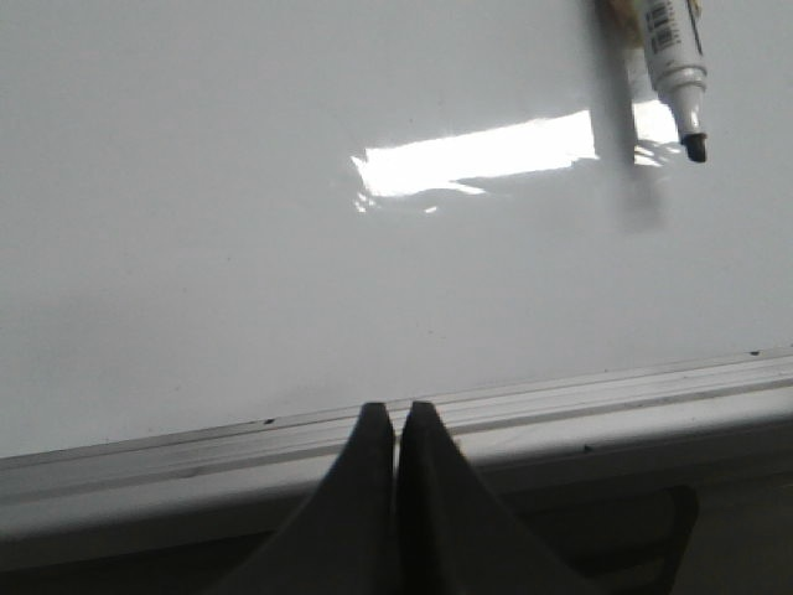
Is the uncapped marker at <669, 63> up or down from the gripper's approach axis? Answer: up
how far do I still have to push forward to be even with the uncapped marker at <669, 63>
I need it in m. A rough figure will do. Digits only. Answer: 0.14
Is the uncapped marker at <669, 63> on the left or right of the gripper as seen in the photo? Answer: right
